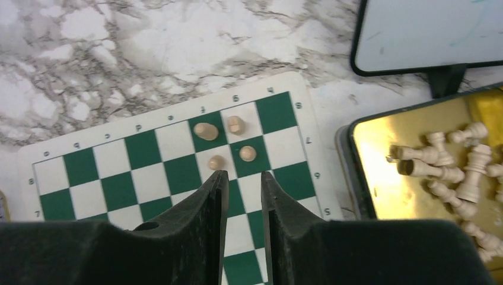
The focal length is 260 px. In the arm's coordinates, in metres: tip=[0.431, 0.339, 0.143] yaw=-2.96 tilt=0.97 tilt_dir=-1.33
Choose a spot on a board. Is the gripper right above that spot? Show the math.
Board: pixel (114, 171)
Where the gripper would land: (258, 173)
Error right in the picture ≈ -0.158 m
Error up in the picture ≈ 0.004 m
Picture right, in the arm's axes = (cos(yaw), sin(yaw)) = (cos(-2.96), sin(-2.96)) = (-0.984, -0.181)
Picture up, in the arm's axes = (-sin(yaw), cos(yaw)) = (0.181, -0.984)
Move = error right × picture right + error up × picture up = -0.158 × (-0.984, -0.181) + 0.004 × (0.181, -0.984) = (0.156, 0.025) m
Goal = tip + move = (0.431, 0.339) + (0.156, 0.025) = (0.587, 0.364) m
Length of the move = √(0.156² + 0.025²) = 0.158 m
Lined up (within 0.02 m)? 0.158 ≥ 0.02, so no
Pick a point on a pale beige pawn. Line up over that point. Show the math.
Pale beige pawn: pixel (204, 130)
Where the gripper would land: (258, 173)
Error right in the picture ≈ -0.047 m
Error up in the picture ≈ 0.041 m
Picture right, in the arm's axes = (cos(yaw), sin(yaw)) = (cos(-2.96), sin(-2.96)) = (-0.984, -0.181)
Picture up, in the arm's axes = (-sin(yaw), cos(yaw)) = (0.181, -0.984)
Move = error right × picture right + error up × picture up = -0.047 × (-0.984, -0.181) + 0.041 × (0.181, -0.984) = (0.054, -0.032) m
Goal = tip + move = (0.431, 0.339) + (0.054, -0.032) = (0.485, 0.307) m
Length of the move = √(0.054² + (-0.032)²) = 0.063 m
Already lined up (within 0.02 m)? 0.063 ≥ 0.02, so no
